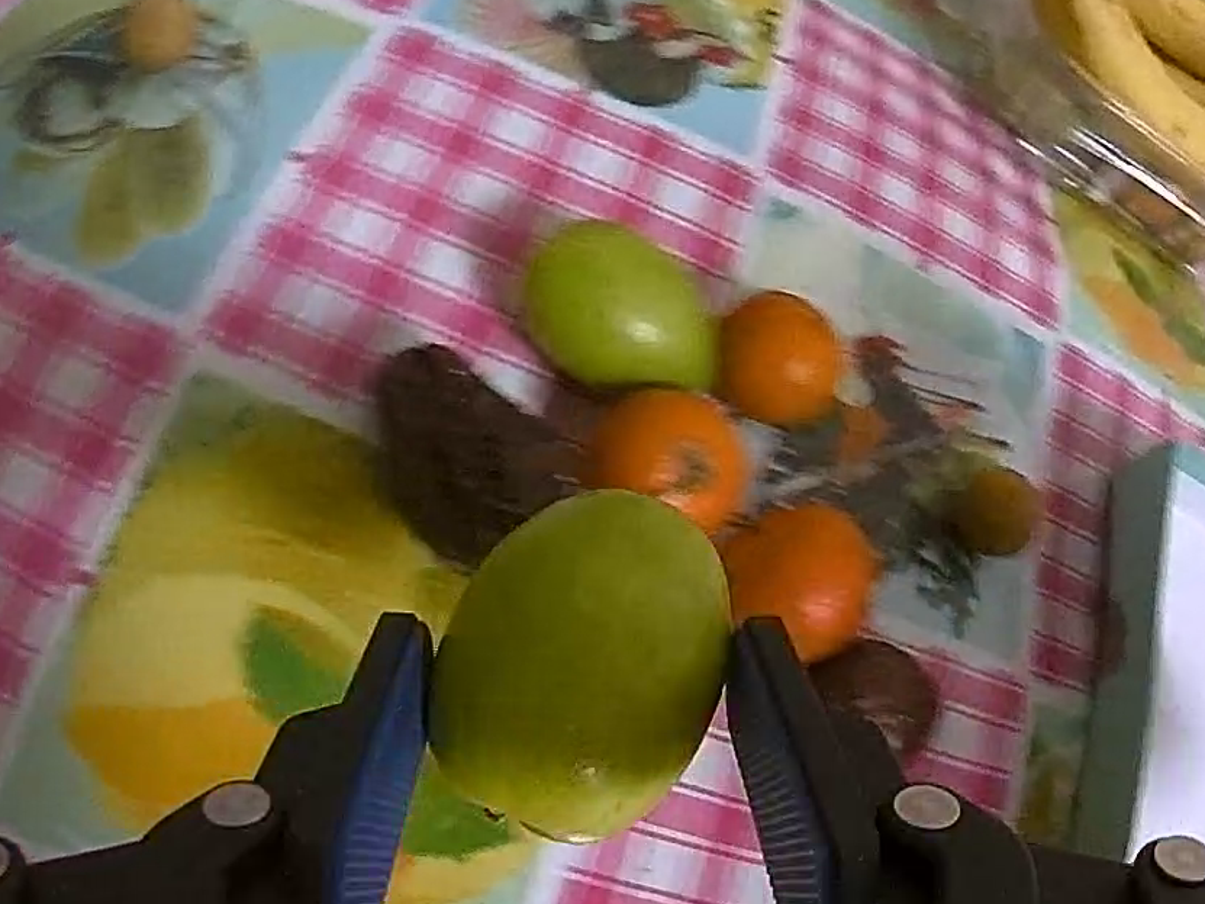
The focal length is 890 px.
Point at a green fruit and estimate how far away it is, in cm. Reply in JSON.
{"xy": [582, 653], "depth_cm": 10.1}
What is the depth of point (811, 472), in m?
0.235
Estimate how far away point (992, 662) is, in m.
0.227
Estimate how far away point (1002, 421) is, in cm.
26.4
